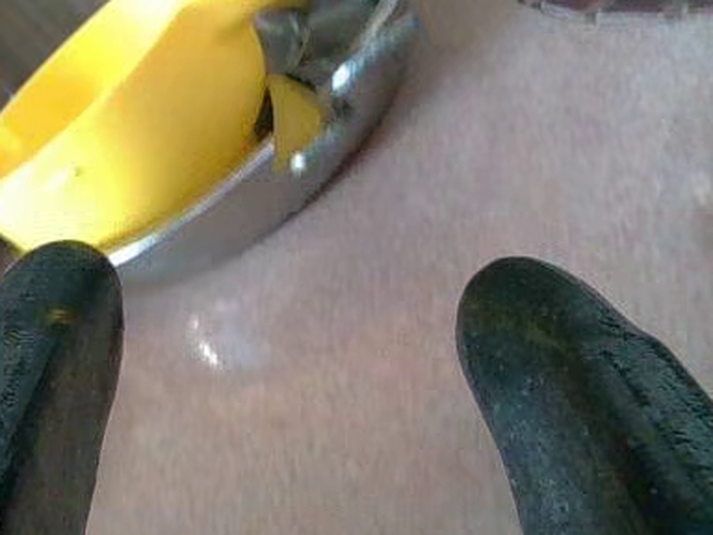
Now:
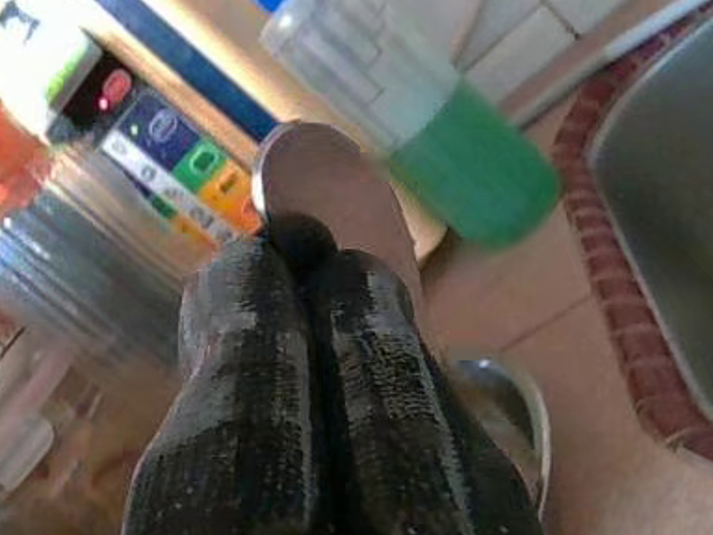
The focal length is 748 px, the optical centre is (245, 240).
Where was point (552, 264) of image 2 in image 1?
out of view
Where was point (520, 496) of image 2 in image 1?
on the gripper
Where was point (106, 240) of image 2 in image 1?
out of view
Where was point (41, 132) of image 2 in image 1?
out of view
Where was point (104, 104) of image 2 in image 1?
out of view
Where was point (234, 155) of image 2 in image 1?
out of view
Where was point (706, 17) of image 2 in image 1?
out of view
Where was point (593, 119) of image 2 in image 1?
out of view
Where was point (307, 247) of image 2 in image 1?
on the gripper
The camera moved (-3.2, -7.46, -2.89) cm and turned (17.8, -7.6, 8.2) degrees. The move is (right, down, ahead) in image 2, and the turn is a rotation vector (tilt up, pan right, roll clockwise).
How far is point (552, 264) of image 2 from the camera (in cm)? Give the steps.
In image 1: out of view, so can't triangulate
Estimated depth: about 34.0 cm
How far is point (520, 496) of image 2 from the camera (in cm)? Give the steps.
In image 1: it moves with the camera, so can't triangulate
Estimated depth: about 5.9 cm
